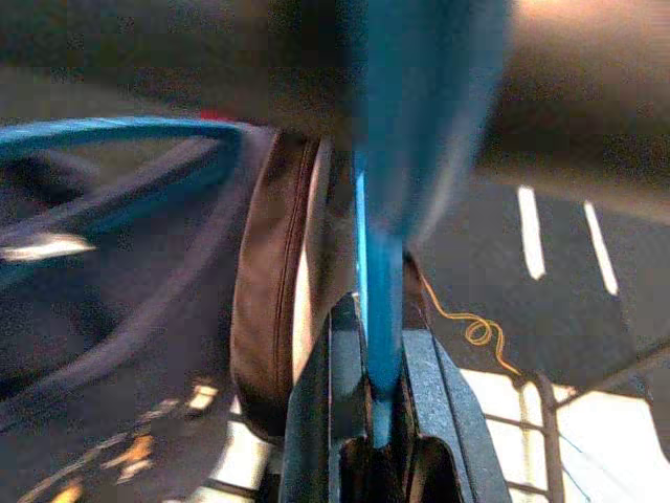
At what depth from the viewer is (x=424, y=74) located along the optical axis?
6.6 cm

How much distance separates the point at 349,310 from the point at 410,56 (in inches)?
1.83

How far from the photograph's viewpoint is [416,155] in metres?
0.07

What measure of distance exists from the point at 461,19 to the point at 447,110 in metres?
0.01

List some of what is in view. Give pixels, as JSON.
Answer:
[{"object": "blue hanger", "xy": [380, 305]}]

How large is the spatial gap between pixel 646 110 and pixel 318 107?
0.193ft

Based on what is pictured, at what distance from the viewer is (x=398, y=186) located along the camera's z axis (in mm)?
73

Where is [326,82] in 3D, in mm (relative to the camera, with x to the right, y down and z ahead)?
(-2, -28, 72)

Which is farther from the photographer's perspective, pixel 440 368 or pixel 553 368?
pixel 553 368

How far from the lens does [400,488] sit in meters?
0.07

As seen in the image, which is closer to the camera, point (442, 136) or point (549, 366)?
point (442, 136)

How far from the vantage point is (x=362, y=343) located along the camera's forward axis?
0.08 m

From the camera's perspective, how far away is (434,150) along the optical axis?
70 mm

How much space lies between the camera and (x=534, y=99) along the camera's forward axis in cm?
8.0

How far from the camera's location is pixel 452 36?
2.48 inches

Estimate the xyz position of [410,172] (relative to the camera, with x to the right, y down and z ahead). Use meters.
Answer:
(0.012, -0.012, 0.071)
